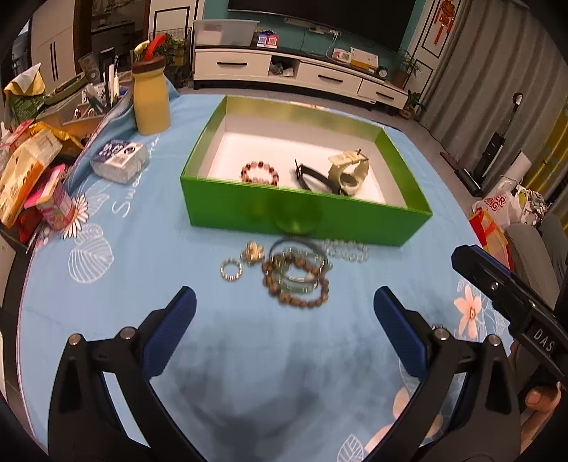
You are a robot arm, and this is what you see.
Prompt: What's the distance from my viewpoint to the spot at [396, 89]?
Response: 1663 millimeters

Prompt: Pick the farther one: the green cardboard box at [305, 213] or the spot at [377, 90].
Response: the spot at [377, 90]

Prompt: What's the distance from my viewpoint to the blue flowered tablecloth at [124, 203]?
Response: 226 millimeters

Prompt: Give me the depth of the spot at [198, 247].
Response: 217 millimeters

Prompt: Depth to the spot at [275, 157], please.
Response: 330 millimeters

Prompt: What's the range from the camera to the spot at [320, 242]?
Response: 253 millimeters

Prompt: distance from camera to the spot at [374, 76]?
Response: 1567 millimeters

